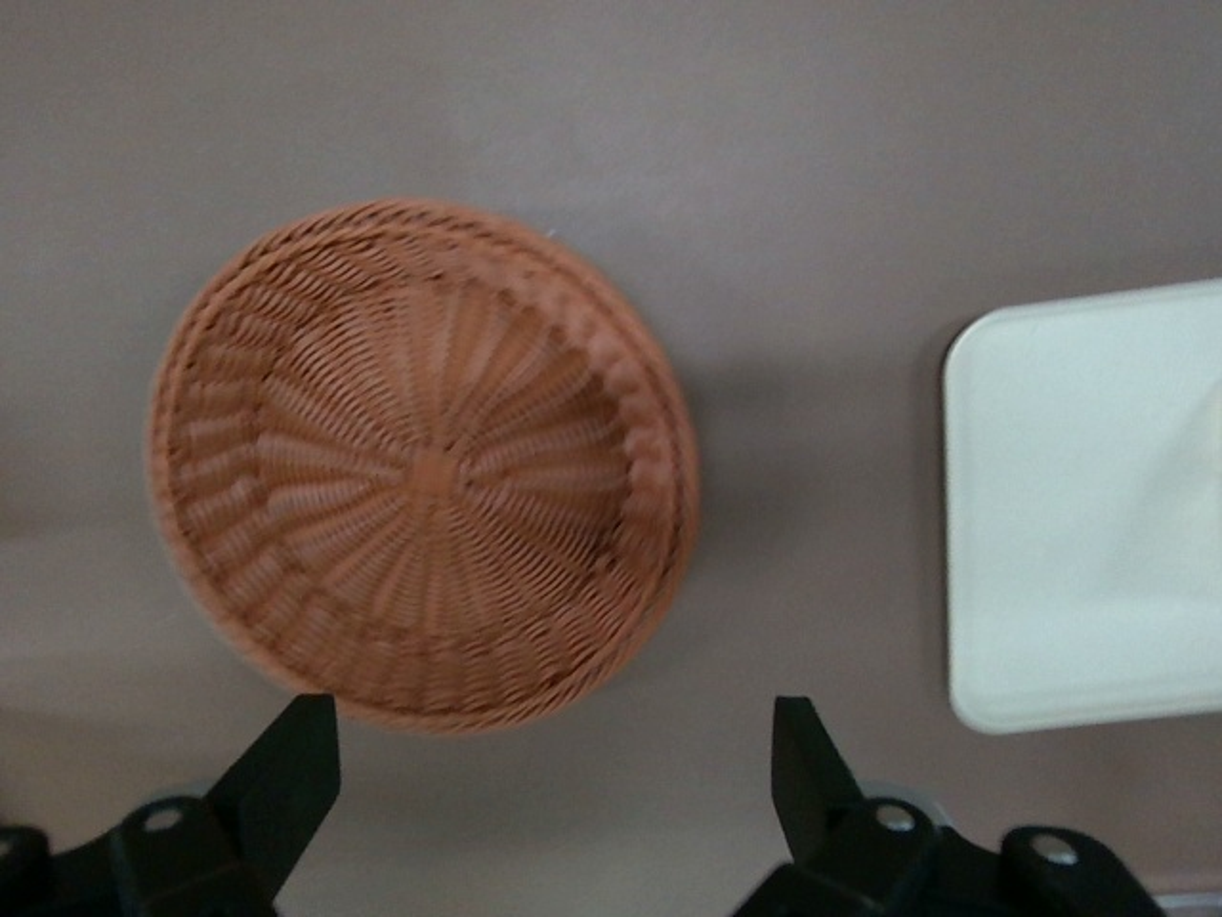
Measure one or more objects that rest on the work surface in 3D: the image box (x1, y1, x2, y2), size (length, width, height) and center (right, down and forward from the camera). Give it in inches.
1. brown wicker basket: [149, 201, 699, 732], [11.0, 11.0, 2.2], [-3.9, 0.4, 16.3] in

